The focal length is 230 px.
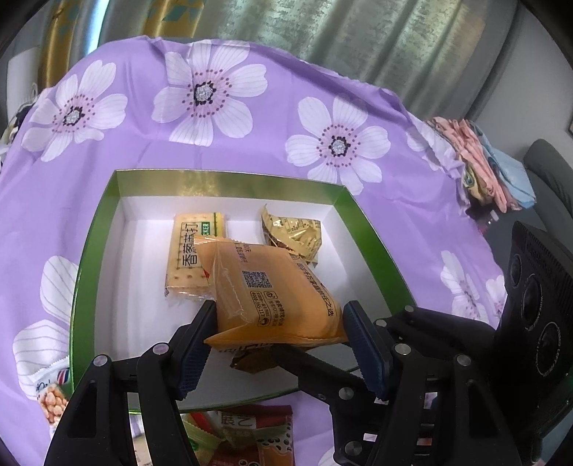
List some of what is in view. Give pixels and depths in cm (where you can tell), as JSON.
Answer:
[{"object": "yellow cracker pack", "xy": [191, 251]}, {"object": "peanut pack", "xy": [52, 398]}, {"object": "crumpled gold wrapper", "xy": [294, 233], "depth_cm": 22.6}, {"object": "orange snack pack", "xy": [270, 288], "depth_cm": 11.0}]

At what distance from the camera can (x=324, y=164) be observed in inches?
17.46

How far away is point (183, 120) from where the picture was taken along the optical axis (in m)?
0.360

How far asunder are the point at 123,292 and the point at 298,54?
2.896 feet

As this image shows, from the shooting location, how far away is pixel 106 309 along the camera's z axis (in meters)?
0.132

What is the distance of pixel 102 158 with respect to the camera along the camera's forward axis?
9.90 inches

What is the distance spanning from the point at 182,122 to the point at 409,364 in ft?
1.520

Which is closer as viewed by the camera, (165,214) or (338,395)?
(338,395)

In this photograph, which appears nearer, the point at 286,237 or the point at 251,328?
the point at 251,328

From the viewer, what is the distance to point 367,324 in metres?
0.091

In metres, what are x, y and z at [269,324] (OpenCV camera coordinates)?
(-0.008, 0.041, 0.096)

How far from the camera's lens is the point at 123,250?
188 millimetres

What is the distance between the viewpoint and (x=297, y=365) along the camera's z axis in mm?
97

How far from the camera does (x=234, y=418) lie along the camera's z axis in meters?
0.123

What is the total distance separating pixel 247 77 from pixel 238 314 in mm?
423

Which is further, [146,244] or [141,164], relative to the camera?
[141,164]

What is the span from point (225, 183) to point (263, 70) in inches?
11.62

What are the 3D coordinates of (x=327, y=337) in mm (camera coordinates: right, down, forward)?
(22, 55, 108)
